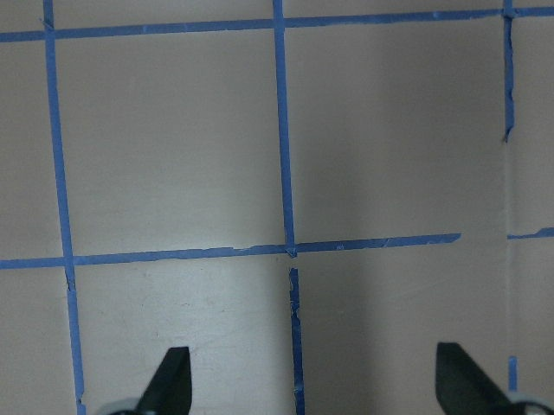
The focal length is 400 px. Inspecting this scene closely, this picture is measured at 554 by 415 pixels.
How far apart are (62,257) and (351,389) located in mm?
349

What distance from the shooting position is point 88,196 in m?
0.43

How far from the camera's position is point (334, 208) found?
436mm

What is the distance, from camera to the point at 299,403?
0.45 m

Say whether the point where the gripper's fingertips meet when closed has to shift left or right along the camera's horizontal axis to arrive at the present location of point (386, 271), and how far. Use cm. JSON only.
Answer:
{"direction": "right", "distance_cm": 10.5}

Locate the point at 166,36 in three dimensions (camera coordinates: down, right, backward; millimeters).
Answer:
(-182, -119, -422)

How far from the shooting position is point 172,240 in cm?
43.5

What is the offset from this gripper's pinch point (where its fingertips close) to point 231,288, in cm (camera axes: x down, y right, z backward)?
(2.9, -6.5, -27.9)

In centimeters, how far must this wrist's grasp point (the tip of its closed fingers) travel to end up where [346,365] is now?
31.5

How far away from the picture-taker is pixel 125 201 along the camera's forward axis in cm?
43.1

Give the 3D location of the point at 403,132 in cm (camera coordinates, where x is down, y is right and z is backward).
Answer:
(-8.3, 13.4, -43.3)

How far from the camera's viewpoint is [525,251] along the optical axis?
0.44m

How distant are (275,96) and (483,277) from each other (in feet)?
0.99

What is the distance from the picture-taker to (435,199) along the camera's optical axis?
43.8 cm

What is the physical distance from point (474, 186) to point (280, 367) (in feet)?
0.96

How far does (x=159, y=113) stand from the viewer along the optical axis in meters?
0.43

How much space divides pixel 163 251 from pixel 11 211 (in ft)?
0.55

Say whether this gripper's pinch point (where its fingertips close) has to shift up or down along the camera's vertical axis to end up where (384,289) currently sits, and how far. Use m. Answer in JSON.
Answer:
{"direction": "down", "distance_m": 0.031}

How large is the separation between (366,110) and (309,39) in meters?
0.10

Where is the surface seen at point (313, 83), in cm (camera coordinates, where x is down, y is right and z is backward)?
(-13.4, 3.7, -42.8)

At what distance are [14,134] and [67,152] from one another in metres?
0.06

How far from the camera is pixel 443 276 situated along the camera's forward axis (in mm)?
443
